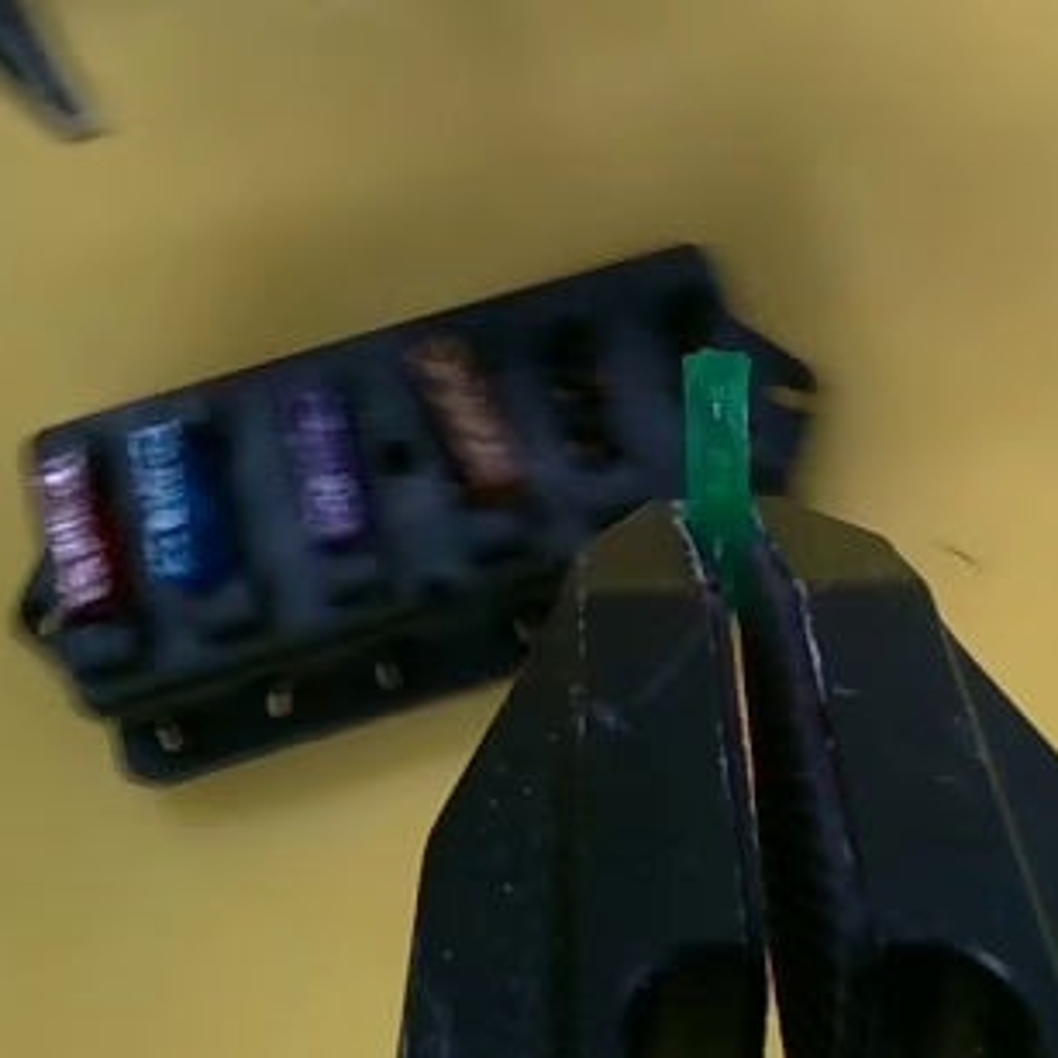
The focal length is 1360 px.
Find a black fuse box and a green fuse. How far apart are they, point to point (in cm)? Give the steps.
Black fuse box: pixel (315, 542), depth ≈ 15.9 cm
Green fuse: pixel (715, 373), depth ≈ 9.8 cm
Offset in the image plane ≈ 4.5 cm
Depth offset = 15.9 - 9.8 = 6.1 cm
Straight-line distance = √(offset in the image plane² + depth offset²) = √(4.5² + 6.1²) = 7.6 cm
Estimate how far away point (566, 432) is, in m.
0.164
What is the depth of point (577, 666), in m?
0.071
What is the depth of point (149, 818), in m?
0.169
